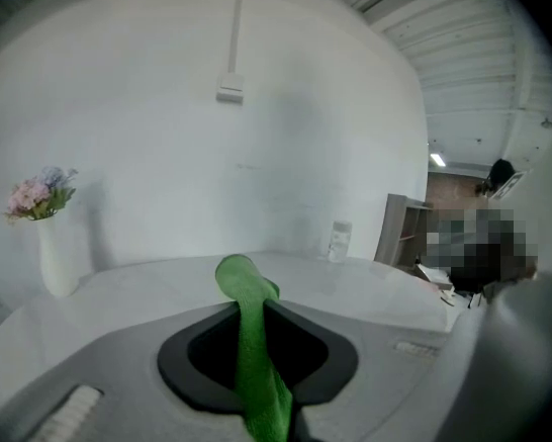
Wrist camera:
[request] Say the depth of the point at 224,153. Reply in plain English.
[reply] The point at 224,153 appears at a camera distance of 0.457m.
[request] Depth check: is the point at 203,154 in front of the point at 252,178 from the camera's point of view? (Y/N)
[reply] Y
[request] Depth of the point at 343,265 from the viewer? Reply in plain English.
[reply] Relative to the camera, the point at 343,265 sits at a depth of 0.527m.
